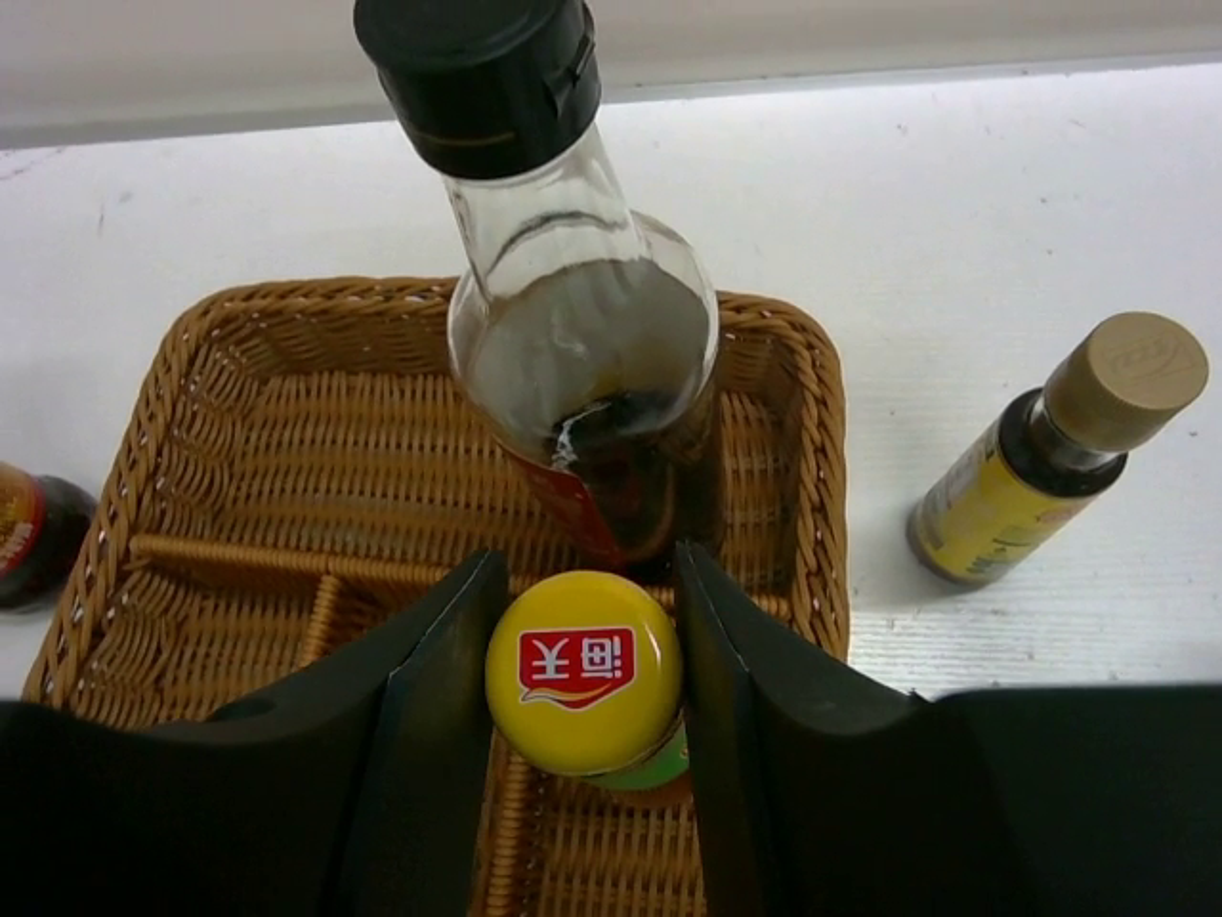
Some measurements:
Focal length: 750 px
> With the gripper opened to 1.7cm, will the yellow-labelled bottle at (1054, 449) fit between the fingers?
no
> Which of the yellow cap at (583, 673) or the yellow-labelled bottle at (1054, 449) is the shorter distance from the camera?
yellow cap
> How far would I have to move to get from the yellow cap at (583, 673) to the yellow-labelled bottle at (1054, 449) in a straight line? Give it in centimeters. Leave out the unit.
17.0
